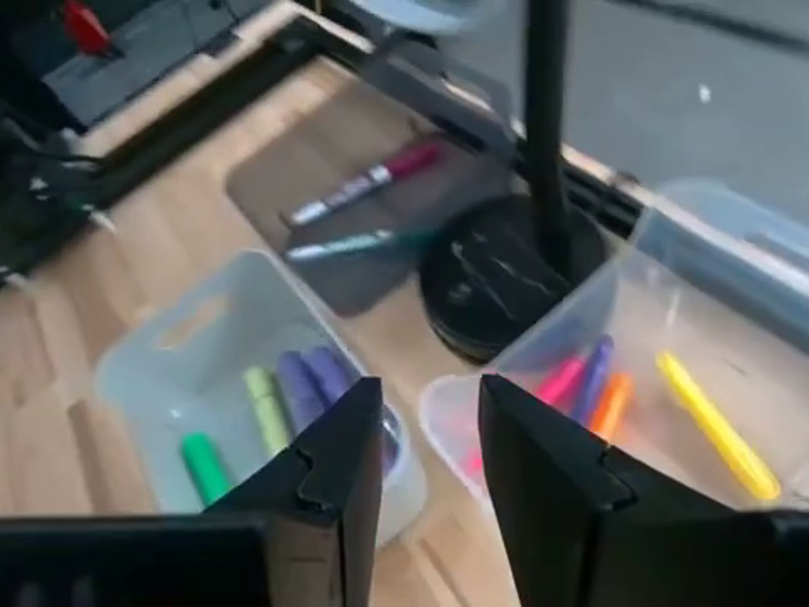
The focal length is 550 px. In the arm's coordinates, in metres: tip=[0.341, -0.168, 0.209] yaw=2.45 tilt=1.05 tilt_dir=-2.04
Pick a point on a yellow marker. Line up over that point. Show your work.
Yellow marker: pixel (739, 456)
Spot straight below the gripper: (558, 586)
Offset right in the picture: about 0.098 m
Offset up in the picture: about 0.050 m
Picture right, in the arm's axes = (cos(yaw), sin(yaw)) = (cos(2.45), sin(2.45)) = (-0.770, 0.638)
Picture up, in the arm's axes = (-sin(yaw), cos(yaw)) = (-0.638, -0.770)
Move = offset right * picture right + offset up * picture up = 0.098 * (-0.770, 0.638) + 0.050 * (-0.638, -0.770) = (-0.107, 0.024) m
Goal = tip + move = (0.341, -0.168) + (-0.107, 0.024) = (0.234, -0.144) m
Distance to move = sqrt((-0.107)^2 + 0.024^2) = 0.110 m
Lined up before the move (within 0.02 m)? 0.110 >= 0.02, so no
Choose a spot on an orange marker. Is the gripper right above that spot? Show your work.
Orange marker: pixel (616, 398)
Spot straight below the gripper: (558, 586)
Offset right in the picture: about 0.050 m
Offset up in the picture: about 0.089 m
Picture right, in the arm's axes = (cos(yaw), sin(yaw)) = (cos(2.45), sin(2.45)) = (-0.770, 0.638)
Picture up, in the arm's axes = (-sin(yaw), cos(yaw)) = (-0.638, -0.770)
Move = offset right * picture right + offset up * picture up = 0.050 * (-0.770, 0.638) + 0.089 * (-0.638, -0.770) = (-0.095, -0.037) m
Goal = tip + move = (0.341, -0.168) + (-0.095, -0.037) = (0.246, -0.205) m
Distance to move = sqrt((-0.095)^2 + (-0.037)^2) = 0.102 m
Lined up (within 0.02 m)? 0.102 >= 0.02, so no
